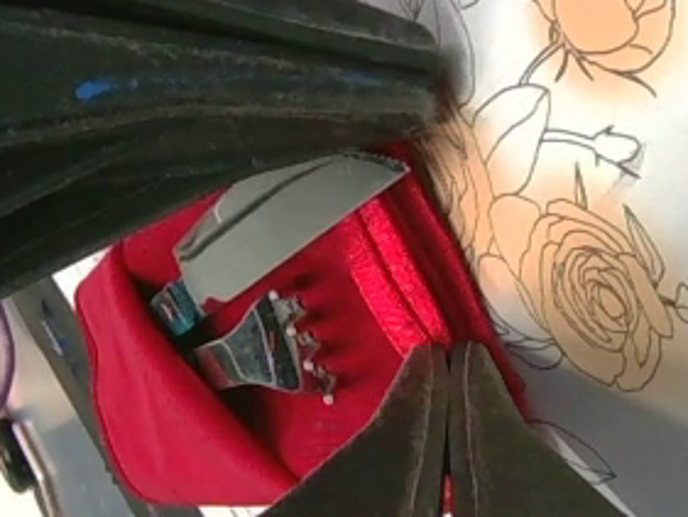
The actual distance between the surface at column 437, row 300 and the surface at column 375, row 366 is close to 25mm.
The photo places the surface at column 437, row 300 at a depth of 147mm.
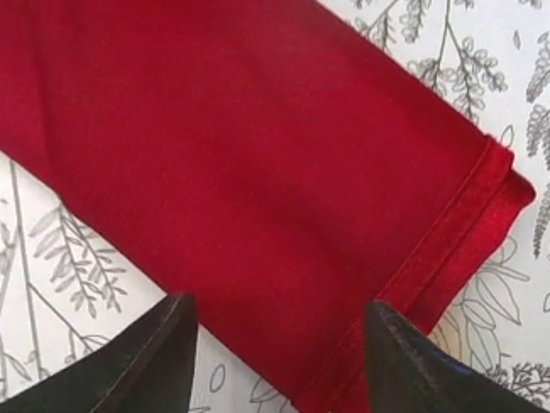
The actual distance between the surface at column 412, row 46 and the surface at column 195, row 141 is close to 70mm.
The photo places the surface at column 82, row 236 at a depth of 176mm.
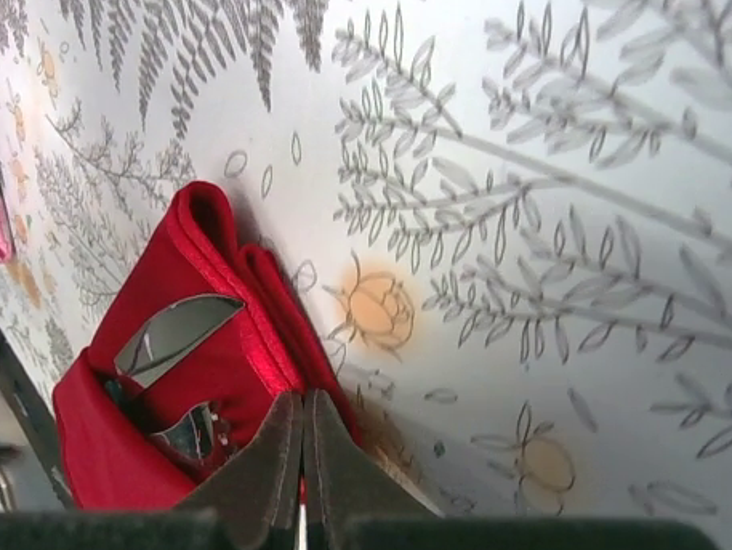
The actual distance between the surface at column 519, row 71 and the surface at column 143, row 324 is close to 142mm.
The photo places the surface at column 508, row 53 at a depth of 96mm.
